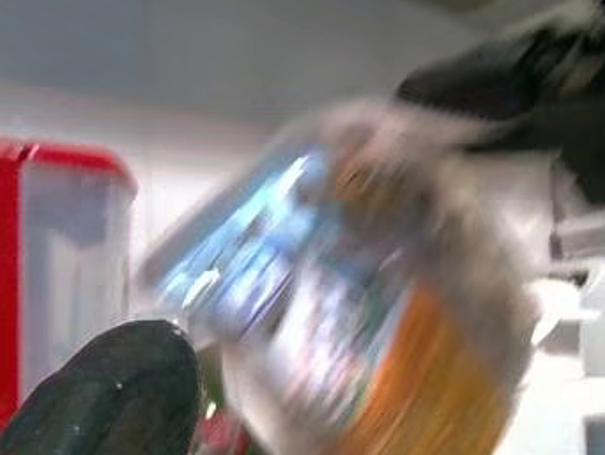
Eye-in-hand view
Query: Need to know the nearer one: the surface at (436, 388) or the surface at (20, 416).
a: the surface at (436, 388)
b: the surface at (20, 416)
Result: b: the surface at (20, 416)
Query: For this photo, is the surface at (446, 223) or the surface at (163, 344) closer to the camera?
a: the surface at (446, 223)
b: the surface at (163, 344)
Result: b: the surface at (163, 344)
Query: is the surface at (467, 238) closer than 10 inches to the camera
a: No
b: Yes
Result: b: Yes
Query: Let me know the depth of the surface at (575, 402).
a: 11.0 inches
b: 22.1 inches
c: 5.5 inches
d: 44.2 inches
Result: b: 22.1 inches
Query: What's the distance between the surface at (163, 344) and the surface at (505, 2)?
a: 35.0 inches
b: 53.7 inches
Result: a: 35.0 inches
